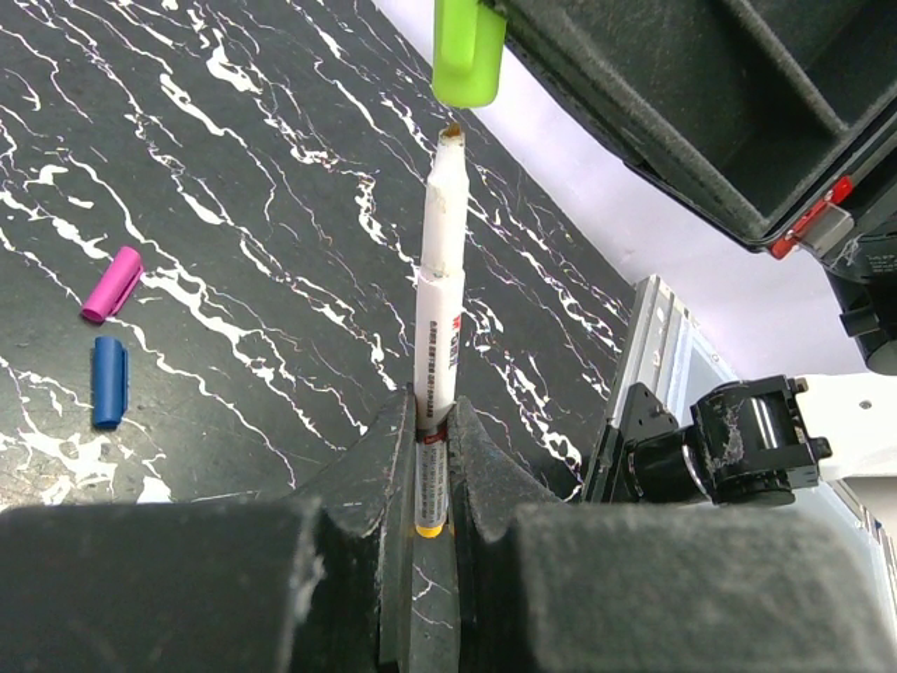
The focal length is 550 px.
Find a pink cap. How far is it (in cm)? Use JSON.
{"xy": [119, 279], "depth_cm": 27.5}
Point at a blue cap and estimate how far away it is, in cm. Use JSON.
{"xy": [110, 356], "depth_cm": 25.7}
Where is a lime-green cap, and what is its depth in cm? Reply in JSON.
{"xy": [468, 38], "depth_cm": 7.9}
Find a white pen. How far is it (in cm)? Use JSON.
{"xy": [440, 279], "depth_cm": 11.3}
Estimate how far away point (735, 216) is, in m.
0.108
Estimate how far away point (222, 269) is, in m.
0.324
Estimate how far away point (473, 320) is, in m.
0.442
